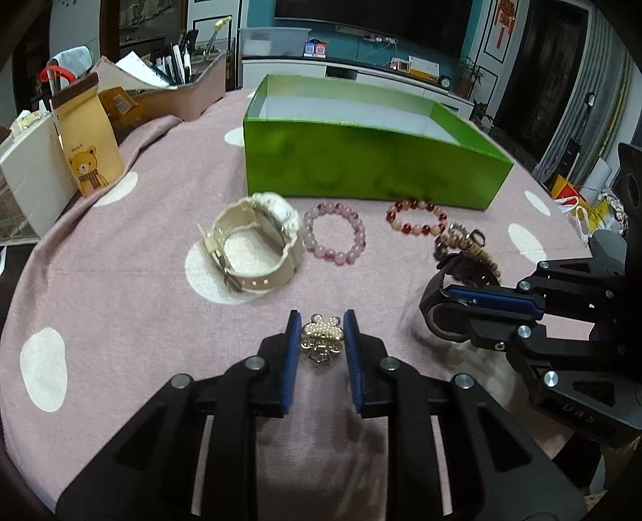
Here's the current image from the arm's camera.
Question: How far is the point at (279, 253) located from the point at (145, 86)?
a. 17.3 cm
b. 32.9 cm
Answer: b

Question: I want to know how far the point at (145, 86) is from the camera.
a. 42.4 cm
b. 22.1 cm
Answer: b

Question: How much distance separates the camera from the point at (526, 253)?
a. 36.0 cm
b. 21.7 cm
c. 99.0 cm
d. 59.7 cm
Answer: b

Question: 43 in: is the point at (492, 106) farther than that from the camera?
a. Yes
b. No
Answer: a

